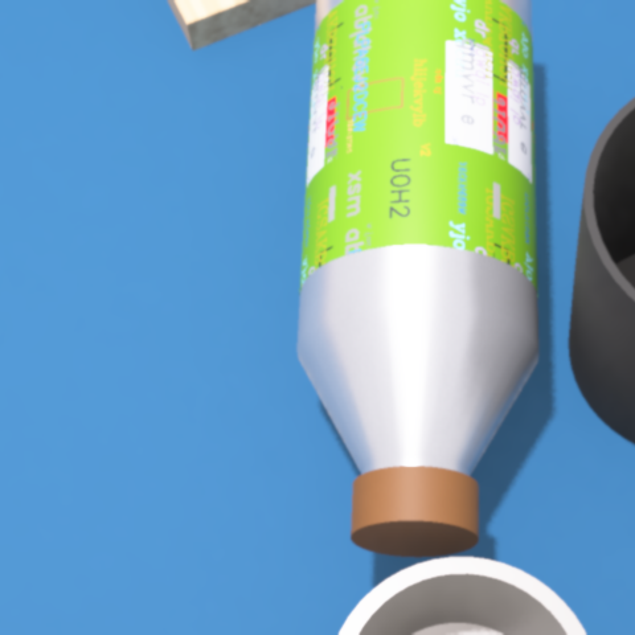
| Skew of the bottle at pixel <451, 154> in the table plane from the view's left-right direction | 87° |
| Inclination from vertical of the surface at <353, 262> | 60° |
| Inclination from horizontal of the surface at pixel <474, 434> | 61° |
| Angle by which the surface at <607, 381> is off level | 87° |
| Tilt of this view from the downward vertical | 25° |
